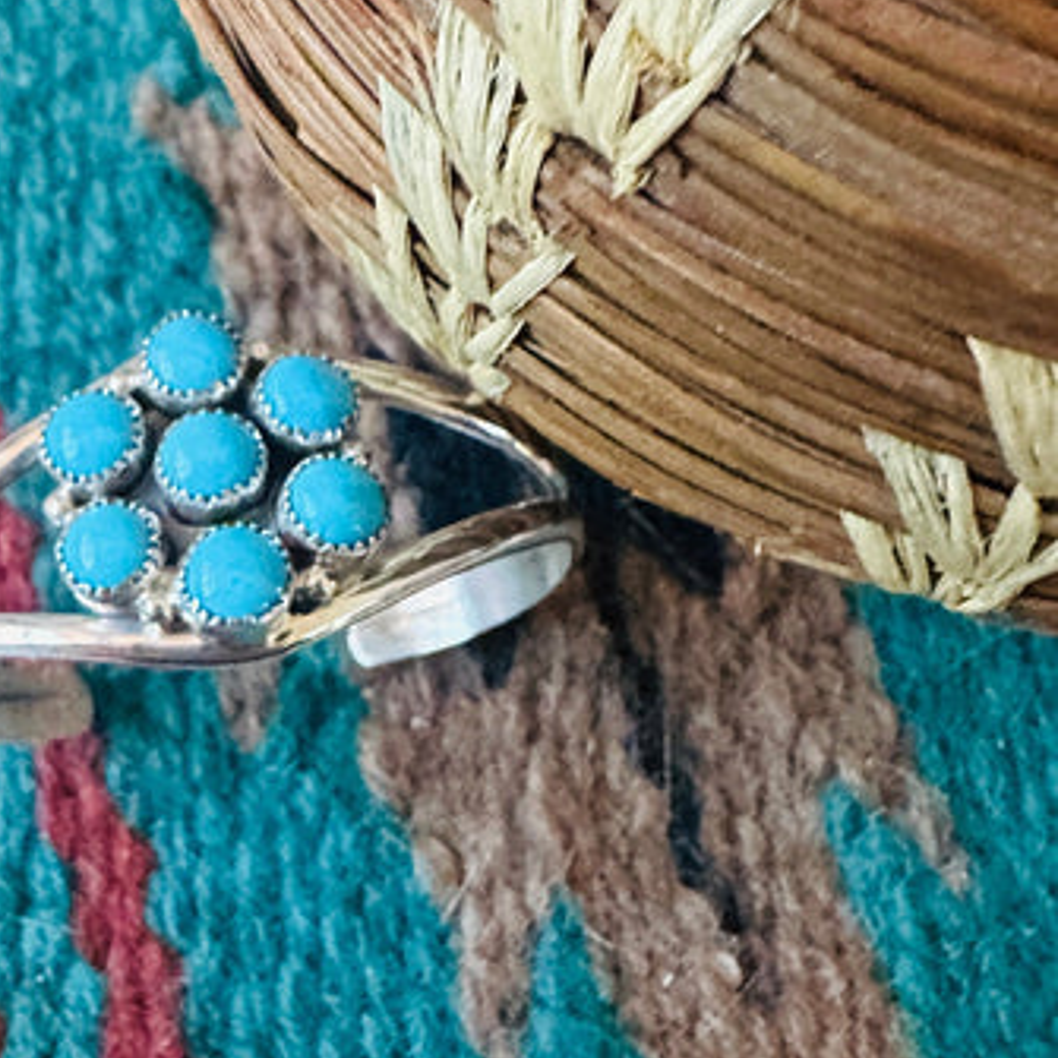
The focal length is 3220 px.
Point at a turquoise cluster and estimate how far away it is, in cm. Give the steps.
Pixel: (210, 481)
Opposite edges: (55, 503), (364, 462)
Span in pixels = sqrt((364 - 55)**2 + (503 - 462)**2) = 312 px
True span ~ 2.7 cm
Distance = focal length * true span / span in pixels = 3220 * 2.7 / 312 = 27.9 cm
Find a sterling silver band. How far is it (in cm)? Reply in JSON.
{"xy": [355, 607], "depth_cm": 27.5}
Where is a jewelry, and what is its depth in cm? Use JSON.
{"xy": [216, 535], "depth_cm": 27.1}
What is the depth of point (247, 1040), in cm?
27.7
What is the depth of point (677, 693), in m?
0.29
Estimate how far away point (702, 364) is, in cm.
23.1
